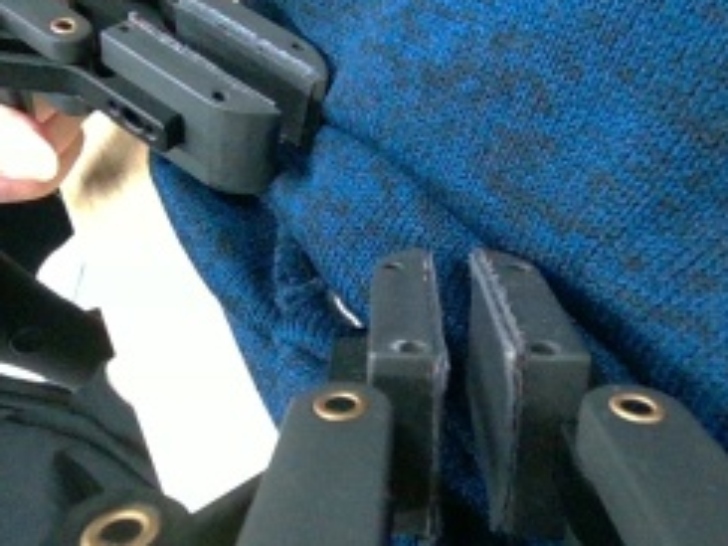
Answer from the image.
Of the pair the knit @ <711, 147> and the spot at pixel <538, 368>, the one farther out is the knit @ <711, 147>.
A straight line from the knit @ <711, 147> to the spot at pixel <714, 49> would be 1.7 cm long.
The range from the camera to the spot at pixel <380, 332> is 8.0 cm.
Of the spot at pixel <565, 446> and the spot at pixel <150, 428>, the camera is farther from the spot at pixel <150, 428>.
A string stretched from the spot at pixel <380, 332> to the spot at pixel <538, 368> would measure 1.9 cm.
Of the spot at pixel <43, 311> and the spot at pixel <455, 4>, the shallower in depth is the spot at pixel <455, 4>.
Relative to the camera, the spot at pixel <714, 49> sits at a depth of 10.8 cm.
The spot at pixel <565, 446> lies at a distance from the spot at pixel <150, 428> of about 14.2 cm.
